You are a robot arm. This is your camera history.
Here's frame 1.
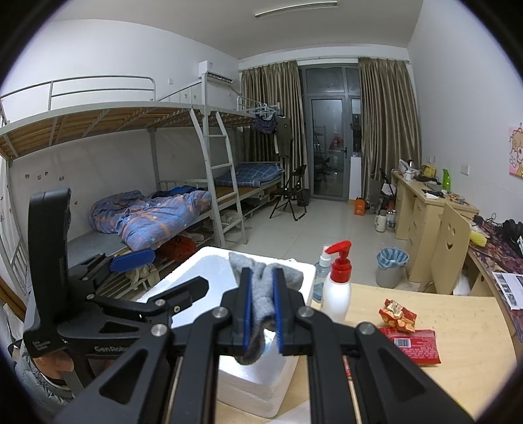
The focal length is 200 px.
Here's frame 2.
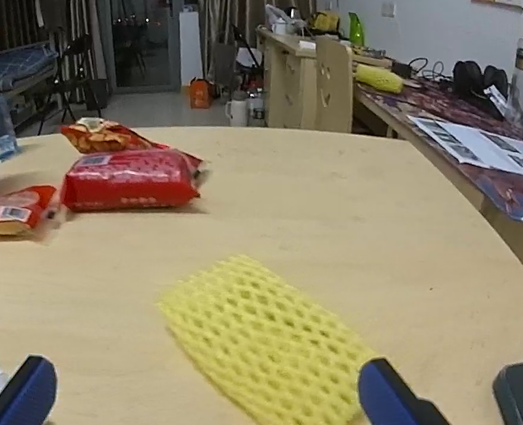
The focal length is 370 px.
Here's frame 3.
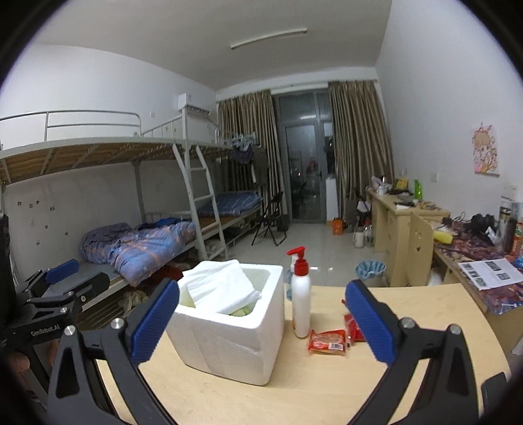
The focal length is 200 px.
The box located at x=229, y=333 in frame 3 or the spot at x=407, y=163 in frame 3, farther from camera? The spot at x=407, y=163 in frame 3
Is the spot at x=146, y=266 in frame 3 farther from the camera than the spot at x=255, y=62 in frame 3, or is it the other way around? The spot at x=255, y=62 in frame 3
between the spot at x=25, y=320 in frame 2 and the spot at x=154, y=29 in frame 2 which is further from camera The spot at x=154, y=29 in frame 2
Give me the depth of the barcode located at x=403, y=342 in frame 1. 0.22m
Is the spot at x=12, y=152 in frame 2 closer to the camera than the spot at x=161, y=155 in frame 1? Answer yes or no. Yes
